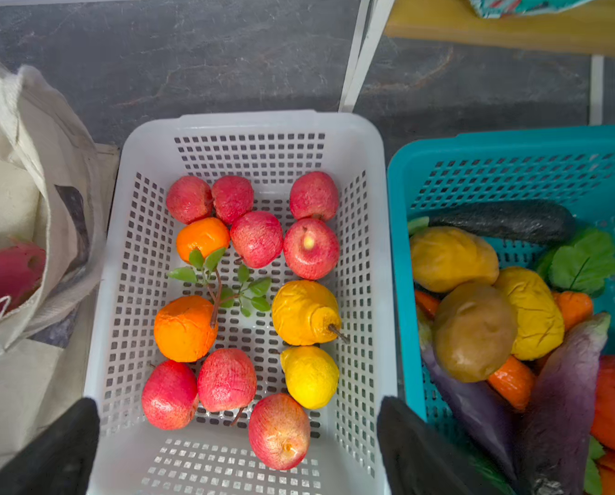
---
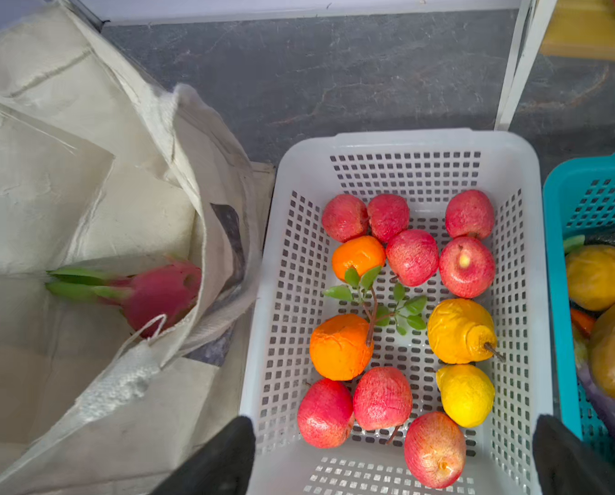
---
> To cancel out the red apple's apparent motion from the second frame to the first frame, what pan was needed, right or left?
left
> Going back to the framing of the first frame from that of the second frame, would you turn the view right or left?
right
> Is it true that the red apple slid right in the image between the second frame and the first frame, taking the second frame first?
no
